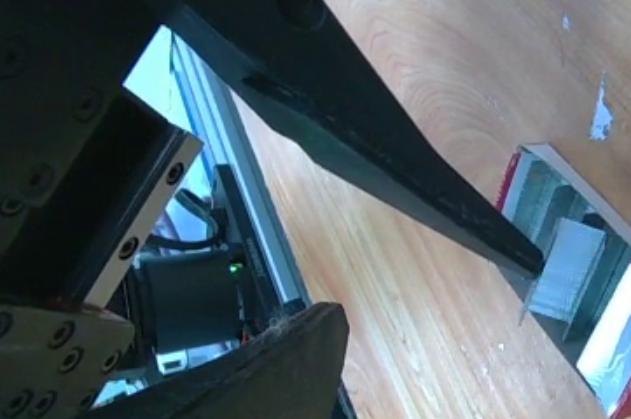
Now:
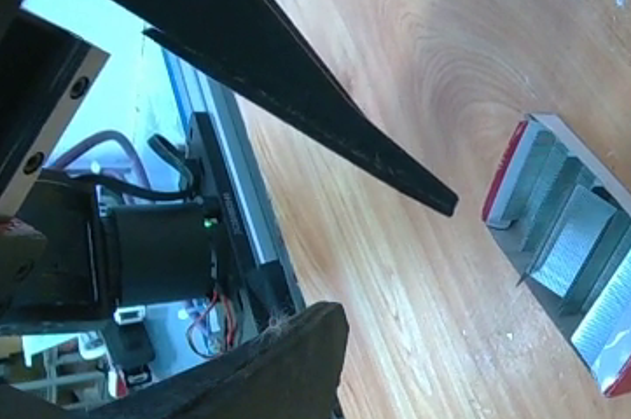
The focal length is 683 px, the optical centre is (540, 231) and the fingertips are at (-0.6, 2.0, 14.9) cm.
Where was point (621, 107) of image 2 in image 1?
[576, 121]
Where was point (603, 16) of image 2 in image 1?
[553, 39]
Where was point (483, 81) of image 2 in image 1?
[459, 109]
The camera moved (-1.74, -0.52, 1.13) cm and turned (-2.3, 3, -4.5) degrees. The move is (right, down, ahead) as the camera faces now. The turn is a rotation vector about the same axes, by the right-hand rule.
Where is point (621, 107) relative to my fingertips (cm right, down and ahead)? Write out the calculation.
Same point in image 1: (576, 121)
Lens distortion: small
Without the rotation = (576, 121) rotated by (2.3, -3, 4.5) degrees = (550, 95)
Parallax in x = 550 − 621 = -71 px
Pixels from centre = 550 − 540 = 10 px
Depth = (focal length × move right − pixels from centre × move ahead) ÷ parallax = (683 × (-1.74) − 10 × 1.13) ÷ (-71) = (-1188.42 − 11.3) ÷ (-71) = -1199.72 ÷ (-71) = 16.9 cm
Right of the camera = (x − centre x) × depth ÷ focal length = (621 − 540) × 16.9 ÷ 683 = 2.0 cm
Down from the camera = (y − centre y) × depth ÷ focal length = (107 − 231) × 16.9 ÷ 683 = -3.1 cm
From the fingertips = (right, down, depth) − fingertips = (2.0, -3.1, 16.9) − (-0.6, 2.0, 14.9) = (2.6, -5.1, 2.0) cm
Between the fingers? no
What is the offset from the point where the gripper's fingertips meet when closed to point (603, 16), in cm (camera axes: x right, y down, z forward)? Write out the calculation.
Same point in image 1: (553, 39)
Lens distortion: small
Without the rotation = (553, 39) rotated by (2.3, -3, 4.5) degrees = (533, 9)
Parallax in x = 533 − 603 = -70 px
Pixels from centre = 533 − 540 = -7 px
Depth = (focal length × move right − pixels from centre × move ahead) ÷ parallax = (683 × (-1.74) − (-7) × 1.13) ÷ (-70) = (-1188.42 − (-7.91)) ÷ (-70) = -1180.51 ÷ (-70) = 16.9 cm
Right of the camera = (x − centre x) × depth ÷ focal length = (603 − 540) × 16.9 ÷ 683 = 1.6 cm
Down from the camera = (y − centre y) × depth ÷ focal length = (16 − 231) × 16.9 ÷ 683 = -5.3 cm
From the fingertips = (right, down, depth) − fingertips = (1.6, -5.3, 16.9) − (-0.6, 2.0, 14.9) = (2.2, -7.3, 2.0) cm
Between the fingers? no
